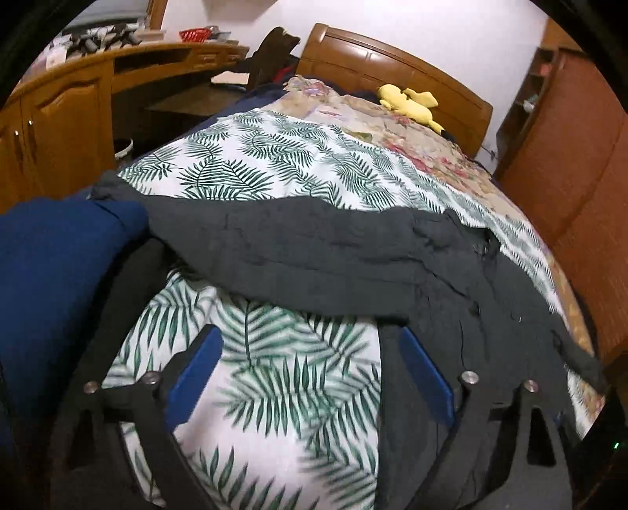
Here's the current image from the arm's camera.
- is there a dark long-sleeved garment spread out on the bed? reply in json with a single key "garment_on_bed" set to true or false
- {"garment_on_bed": true}
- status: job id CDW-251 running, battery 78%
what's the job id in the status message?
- the job id is CDW-251.
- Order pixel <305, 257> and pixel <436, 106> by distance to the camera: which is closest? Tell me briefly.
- Should be pixel <305, 257>.
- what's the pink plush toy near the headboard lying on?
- it's yellow, and it's on the bed
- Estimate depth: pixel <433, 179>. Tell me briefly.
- 68.2 centimetres, roughly.
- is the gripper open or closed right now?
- it's open, with a wide gap between the jaws.
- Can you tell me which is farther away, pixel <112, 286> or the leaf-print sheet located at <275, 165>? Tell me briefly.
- The leaf-print sheet located at <275, 165> lies farther out.
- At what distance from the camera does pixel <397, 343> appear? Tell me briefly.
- Approximately 22.3 centimetres.
